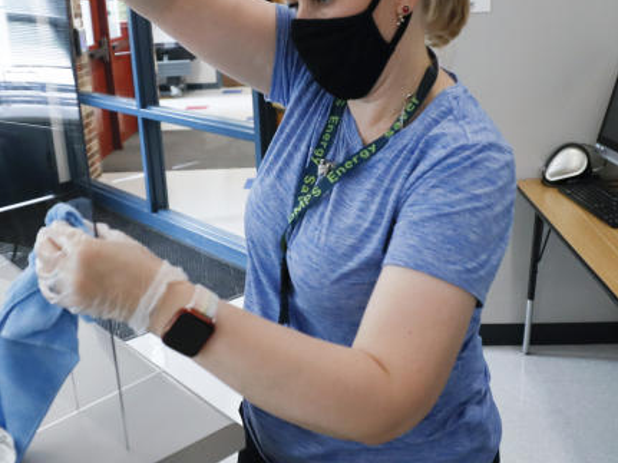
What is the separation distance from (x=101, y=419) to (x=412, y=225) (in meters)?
0.41

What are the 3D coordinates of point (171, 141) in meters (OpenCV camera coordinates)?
(-1.18, -0.77, 5.34)

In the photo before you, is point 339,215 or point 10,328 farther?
point 339,215

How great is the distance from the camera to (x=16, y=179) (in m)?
0.81

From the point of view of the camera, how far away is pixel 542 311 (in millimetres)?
2866

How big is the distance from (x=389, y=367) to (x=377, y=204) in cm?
21

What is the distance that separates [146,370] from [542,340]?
2.39 meters

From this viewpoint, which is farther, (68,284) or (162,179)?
(162,179)

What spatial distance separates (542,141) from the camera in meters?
2.64

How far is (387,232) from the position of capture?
772 mm

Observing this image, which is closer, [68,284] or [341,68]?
[68,284]

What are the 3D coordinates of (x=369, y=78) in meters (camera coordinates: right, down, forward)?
(0.07, -0.20, 0.86)

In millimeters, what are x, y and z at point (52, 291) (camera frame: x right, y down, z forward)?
(-238, 57, 573)

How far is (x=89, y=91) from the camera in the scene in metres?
3.82

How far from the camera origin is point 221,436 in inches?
29.4

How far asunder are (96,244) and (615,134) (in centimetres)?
229

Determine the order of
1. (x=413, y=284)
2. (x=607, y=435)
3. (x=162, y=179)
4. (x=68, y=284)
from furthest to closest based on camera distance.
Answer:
(x=162, y=179)
(x=607, y=435)
(x=413, y=284)
(x=68, y=284)

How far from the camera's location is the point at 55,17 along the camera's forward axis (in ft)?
2.47

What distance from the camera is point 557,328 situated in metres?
2.89

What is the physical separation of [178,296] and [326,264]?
0.26m

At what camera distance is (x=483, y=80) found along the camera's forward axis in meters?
2.54

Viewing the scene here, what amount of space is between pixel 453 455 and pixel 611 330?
2225 millimetres

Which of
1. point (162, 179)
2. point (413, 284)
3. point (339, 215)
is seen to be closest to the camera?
point (413, 284)
